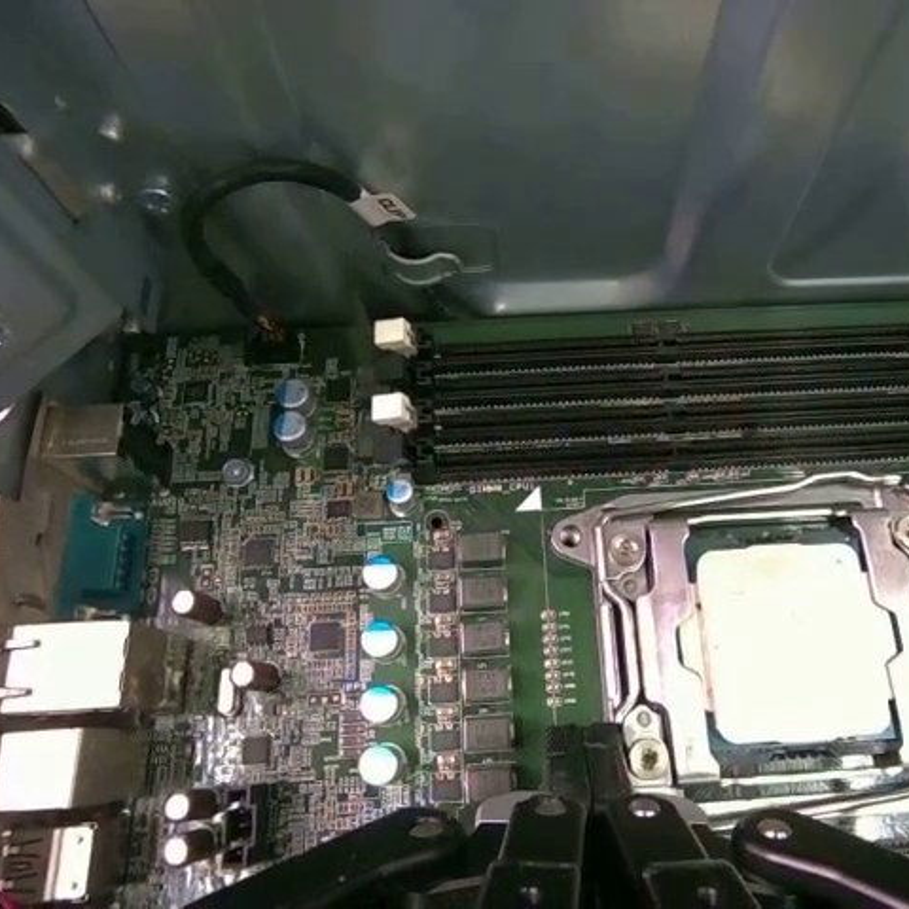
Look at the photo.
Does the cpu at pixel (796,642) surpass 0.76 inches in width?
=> yes
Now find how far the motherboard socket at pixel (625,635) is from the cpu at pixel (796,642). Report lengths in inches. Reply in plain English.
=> I get 1.5 inches.
